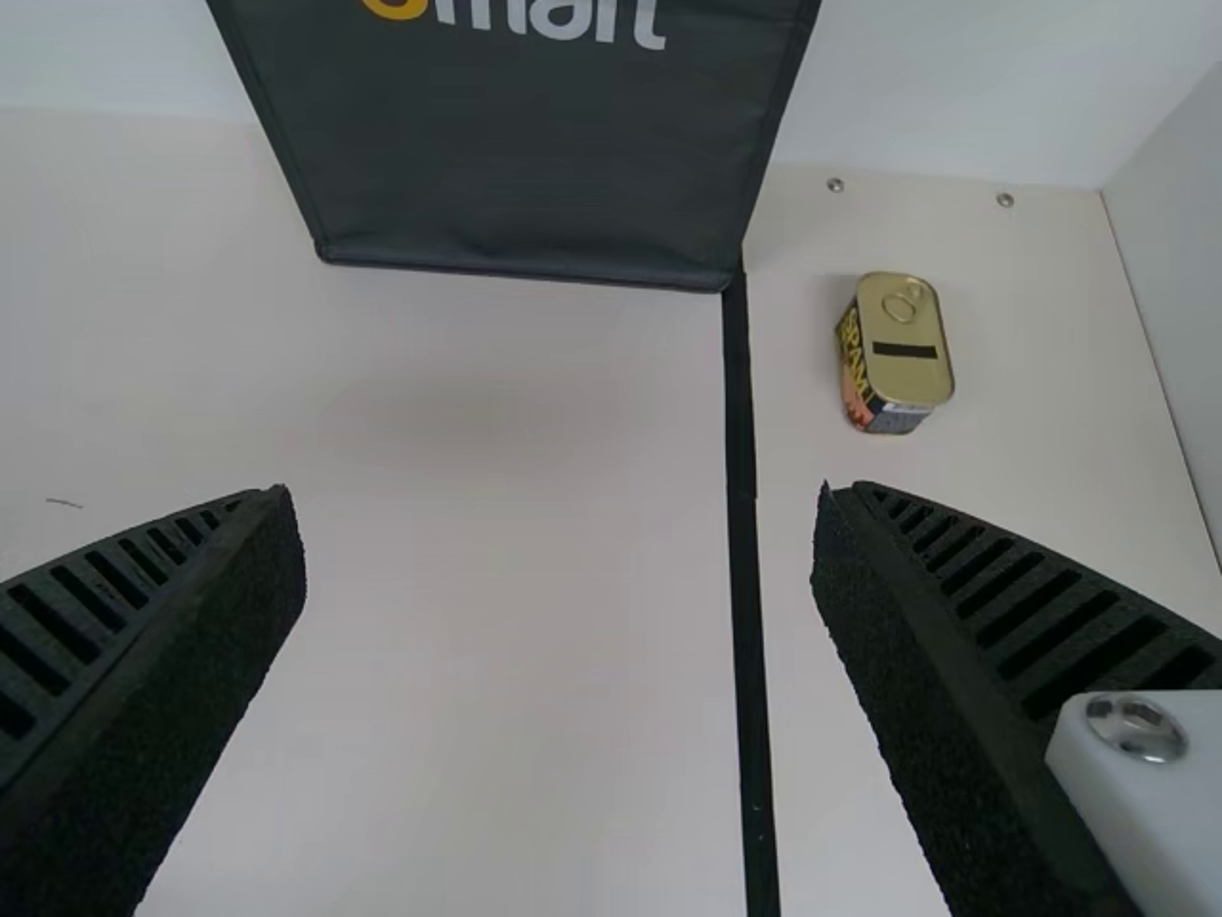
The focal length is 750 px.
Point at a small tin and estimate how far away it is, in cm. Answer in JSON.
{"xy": [898, 377], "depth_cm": 46.3}
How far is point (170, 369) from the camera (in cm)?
48.1
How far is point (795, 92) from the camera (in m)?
0.542
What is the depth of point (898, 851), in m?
0.392
